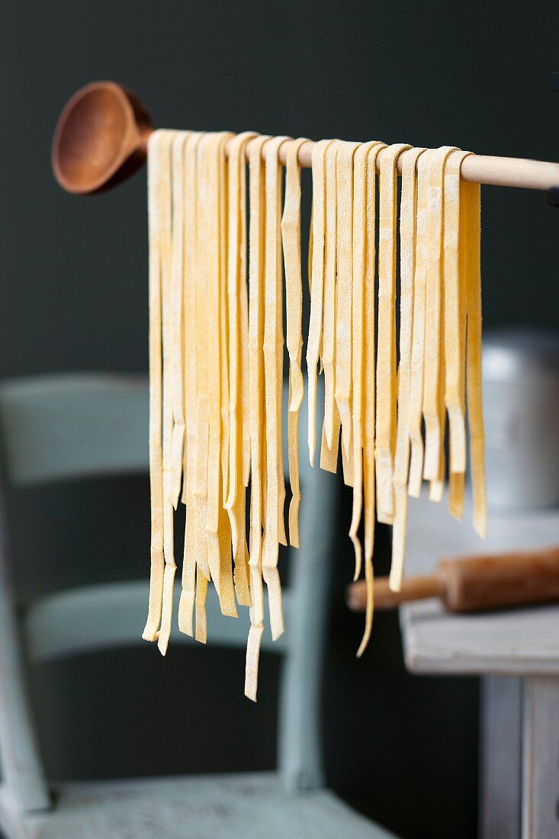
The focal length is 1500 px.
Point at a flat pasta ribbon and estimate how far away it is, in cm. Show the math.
Location: (257, 409)
Edges: (252, 699), (261, 136)
Size in pixels = sqrt((261 - 252)**2 + (699 - 136)**2) = 563 px
True size ~ 24.2 cm
Depth = focal length * true size / size in pixels = 1500 * 24.2 / 563 = 64.5 cm
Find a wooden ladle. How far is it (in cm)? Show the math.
Location: (100, 139)
Edges: (72, 192), (126, 88)
Size in pixels = sqrt((126 - 72)**2 + (192 - 88)**2) = 117 px
True size ~ 6.4 cm
Depth = focal length * true size / size in pixels = 1500 * 6.4 / 117 = 82.1 cm
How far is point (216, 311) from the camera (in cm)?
67.8
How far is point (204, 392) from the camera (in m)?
0.683
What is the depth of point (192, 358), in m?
0.694
